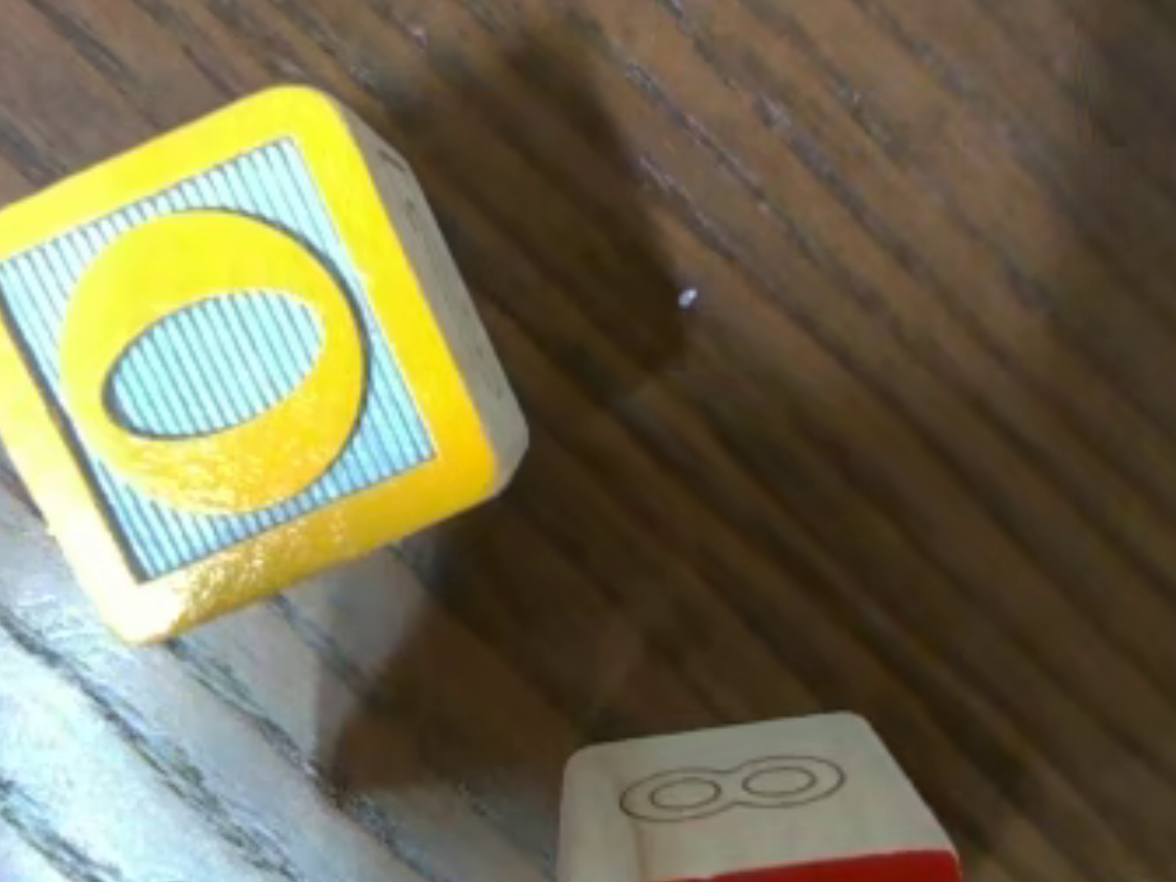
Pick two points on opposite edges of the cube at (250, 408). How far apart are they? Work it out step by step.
True size ≈ 2.9 cm
Edges: (133, 152), (322, 565)
Apparent size = √((322 − 133)² + (565 − 152)²) = 454 px
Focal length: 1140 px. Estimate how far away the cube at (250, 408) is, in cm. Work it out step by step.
Distance from the camera = focal length × true size ÷ apparent size = 1140 × 2.9 ÷ 454 = 7.3 cm
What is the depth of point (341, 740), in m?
0.111
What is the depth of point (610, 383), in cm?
10.5
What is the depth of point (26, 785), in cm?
11.1
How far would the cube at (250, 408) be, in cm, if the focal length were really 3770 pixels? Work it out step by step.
Distance from the camera = focal length × true size ÷ apparent size = 3770 × 2.9 ÷ 454 = 24.1 cm
